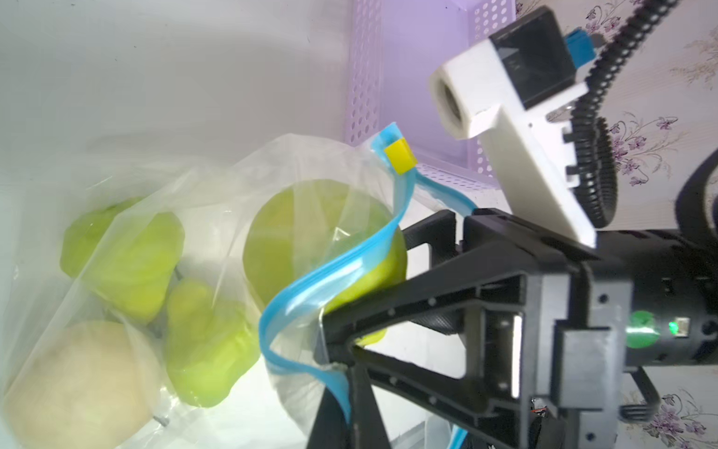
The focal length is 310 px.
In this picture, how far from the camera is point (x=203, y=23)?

About 29.3 centimeters from the camera.

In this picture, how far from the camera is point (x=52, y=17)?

About 23.1 centimeters from the camera.

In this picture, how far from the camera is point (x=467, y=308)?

About 12.7 centimeters from the camera.

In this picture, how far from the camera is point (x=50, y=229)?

About 22.6 centimeters from the camera.

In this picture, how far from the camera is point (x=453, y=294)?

About 12.5 centimeters from the camera.

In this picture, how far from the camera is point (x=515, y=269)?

About 10.9 centimeters from the camera.

